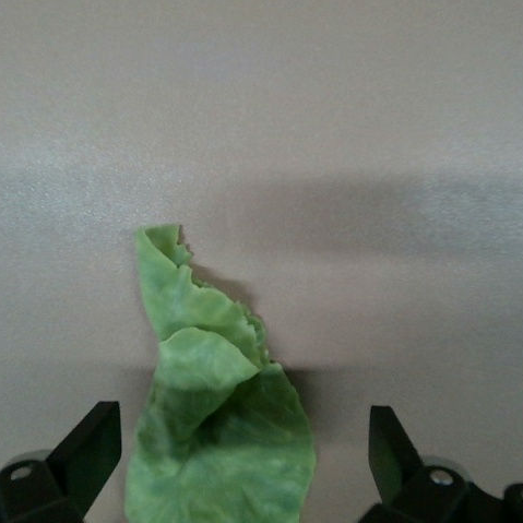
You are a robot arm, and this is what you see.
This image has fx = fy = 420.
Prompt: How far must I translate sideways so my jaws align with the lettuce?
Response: Left 0.9 cm.

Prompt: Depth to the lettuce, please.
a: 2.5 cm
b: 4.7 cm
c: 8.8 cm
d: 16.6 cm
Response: d

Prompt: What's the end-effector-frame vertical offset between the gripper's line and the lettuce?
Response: Down 1.2 cm.

